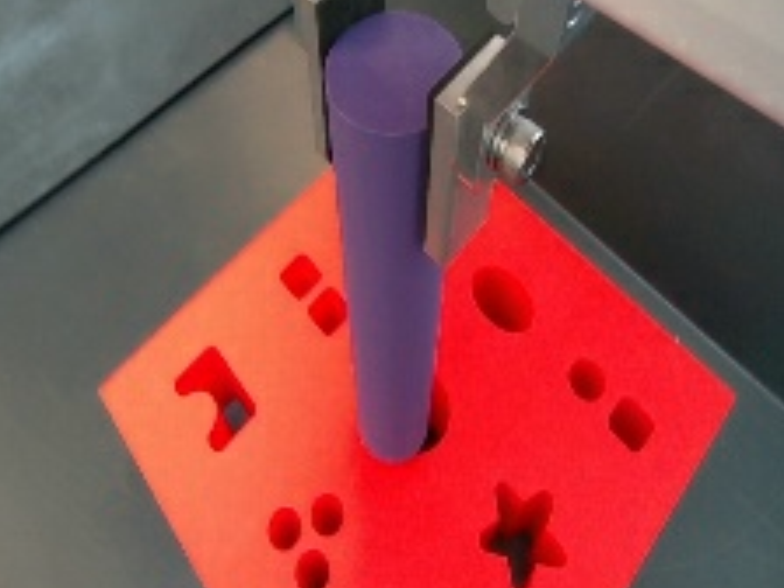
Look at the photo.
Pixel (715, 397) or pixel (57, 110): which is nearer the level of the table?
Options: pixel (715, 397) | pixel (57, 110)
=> pixel (57, 110)
